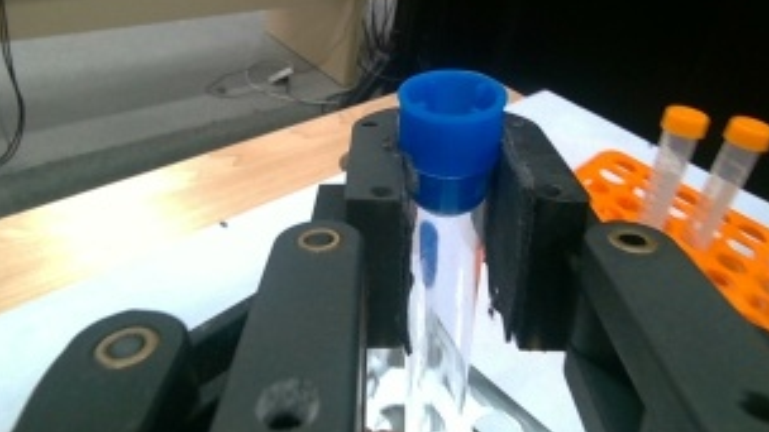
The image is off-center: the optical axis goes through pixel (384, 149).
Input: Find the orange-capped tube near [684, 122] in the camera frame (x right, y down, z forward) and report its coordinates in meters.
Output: 0.164, -0.015, 0.298
